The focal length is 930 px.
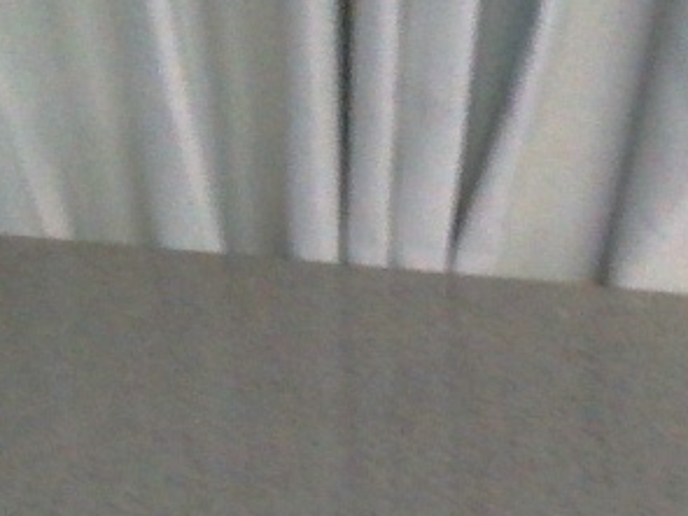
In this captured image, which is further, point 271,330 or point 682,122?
point 271,330

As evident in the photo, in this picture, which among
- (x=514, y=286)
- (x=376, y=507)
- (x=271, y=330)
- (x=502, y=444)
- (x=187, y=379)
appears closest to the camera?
(x=376, y=507)

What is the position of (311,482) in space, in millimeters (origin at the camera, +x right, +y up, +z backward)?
(-16, -109, -444)

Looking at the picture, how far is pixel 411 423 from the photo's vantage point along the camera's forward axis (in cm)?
48.3

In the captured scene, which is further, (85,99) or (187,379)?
(85,99)

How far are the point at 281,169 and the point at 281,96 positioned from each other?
5.1cm

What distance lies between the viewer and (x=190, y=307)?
1.970 ft

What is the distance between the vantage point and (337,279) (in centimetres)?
62.7

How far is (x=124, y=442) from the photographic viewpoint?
1.551 feet

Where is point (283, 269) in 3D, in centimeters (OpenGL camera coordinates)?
(-4.2, -0.9, -64.0)

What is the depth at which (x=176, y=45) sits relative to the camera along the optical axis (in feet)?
1.939

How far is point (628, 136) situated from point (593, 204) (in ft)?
0.164

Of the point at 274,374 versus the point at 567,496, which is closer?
the point at 567,496

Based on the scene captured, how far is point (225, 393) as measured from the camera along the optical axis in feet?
1.682

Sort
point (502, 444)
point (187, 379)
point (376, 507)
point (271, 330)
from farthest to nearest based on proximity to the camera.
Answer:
point (271, 330) > point (187, 379) > point (502, 444) > point (376, 507)

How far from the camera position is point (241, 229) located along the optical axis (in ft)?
2.189

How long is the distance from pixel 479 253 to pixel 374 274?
0.073 metres

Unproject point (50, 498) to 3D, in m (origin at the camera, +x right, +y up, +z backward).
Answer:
(-0.141, -0.115, -0.434)

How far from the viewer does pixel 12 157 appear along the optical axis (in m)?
0.668

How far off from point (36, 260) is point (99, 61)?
0.480ft

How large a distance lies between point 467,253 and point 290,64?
0.163 metres

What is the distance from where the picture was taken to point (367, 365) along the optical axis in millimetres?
534

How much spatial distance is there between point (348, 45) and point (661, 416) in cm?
28.0
